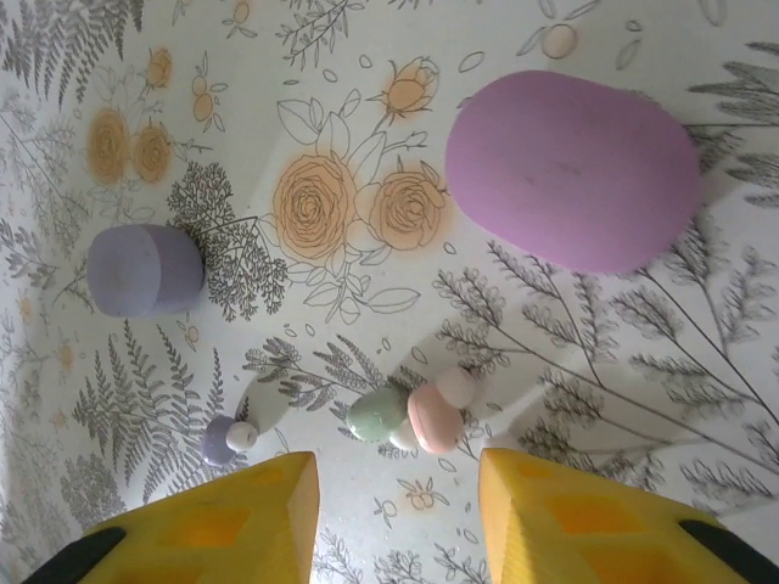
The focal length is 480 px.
Operator: Name the horizontal side of the small lavender earbud @ (223, 441), as seen in the picture, where the gripper is.
Robot: right
Operator: If the gripper wants to line up with the loose pink earbud @ (435, 417), which way should it move laterally?
Robot: right
Operator: Which horizontal side of the purple oval case @ (572, 170) does the robot's hand occupy in the photo?
Robot: left
Operator: With the small lavender earbud @ (223, 441) as the goal, is the required motion of the green earbud @ (373, 415) to the left or to the right in the image?
Robot: left
Operator: In the image, to move the loose pink earbud @ (435, 417) to the purple oval case @ (572, 170), is the direction down or up?
Robot: up
Operator: To reach the purple oval case @ (572, 170), which vertical direction in the picture must the green earbud @ (373, 415) travel?
Robot: up
